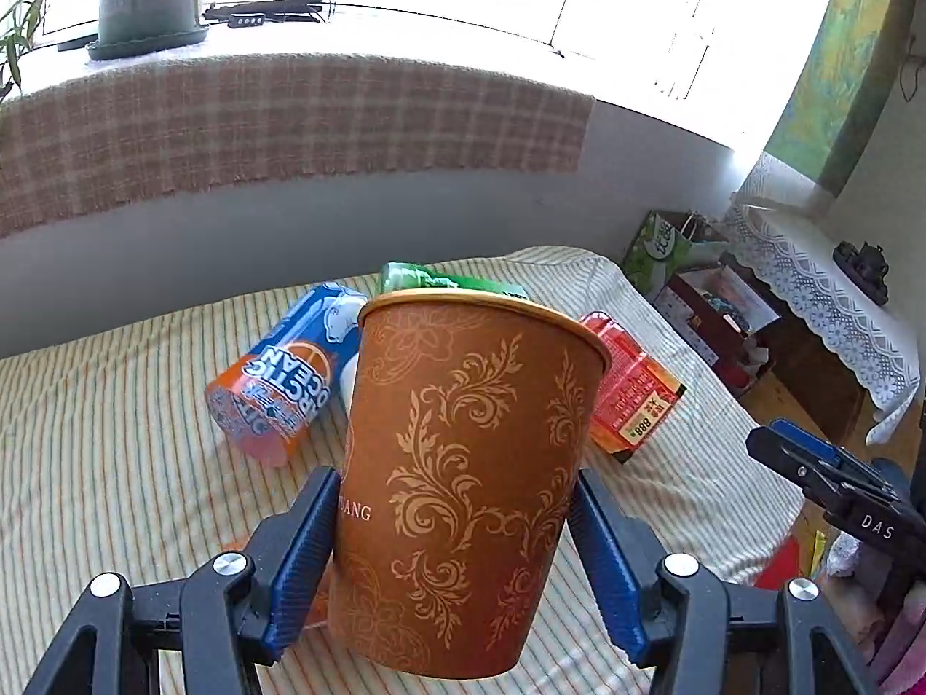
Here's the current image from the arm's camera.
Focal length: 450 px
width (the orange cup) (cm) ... 5.1
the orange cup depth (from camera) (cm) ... 8.3
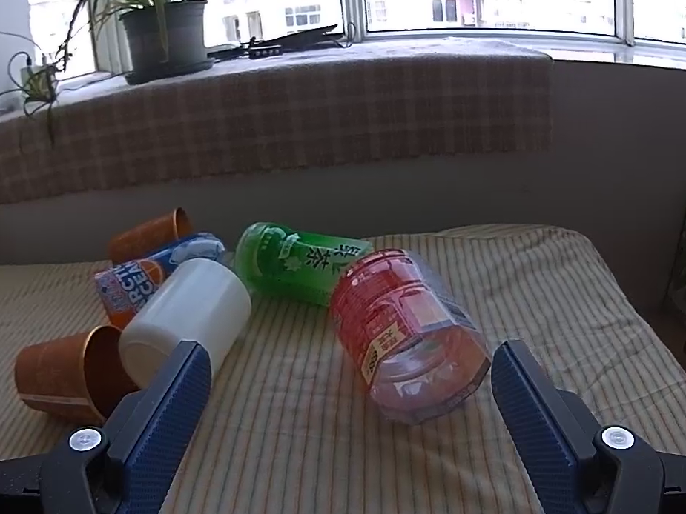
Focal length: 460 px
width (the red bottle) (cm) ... 6.9
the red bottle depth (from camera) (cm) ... 24.3
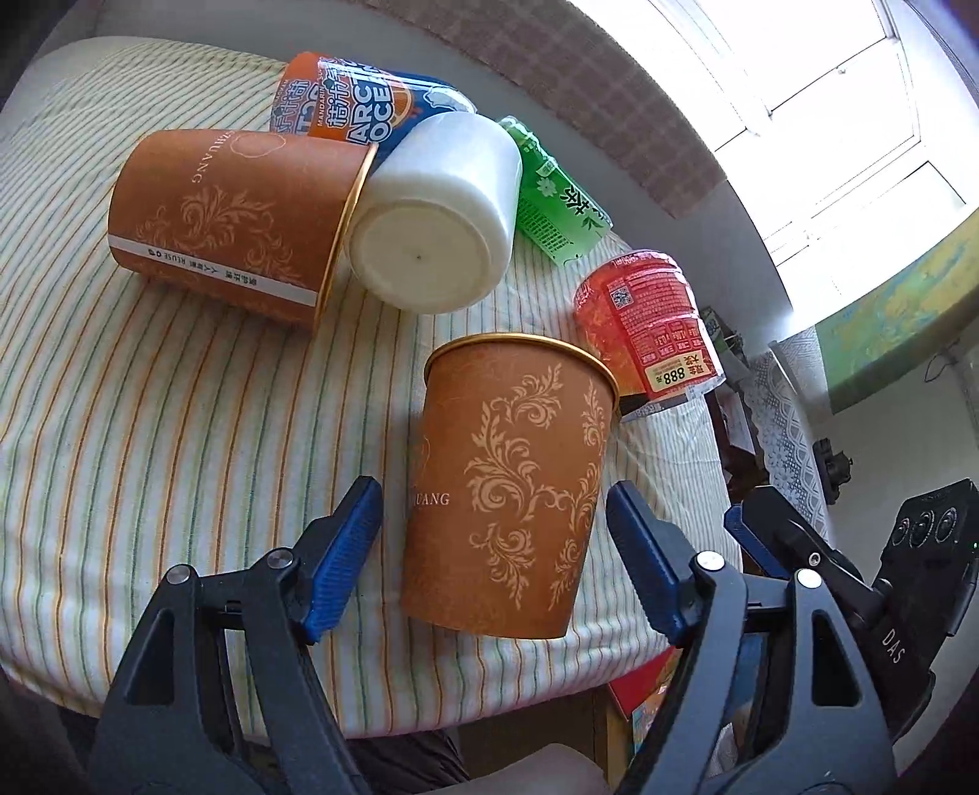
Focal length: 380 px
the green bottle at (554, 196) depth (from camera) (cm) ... 24.0
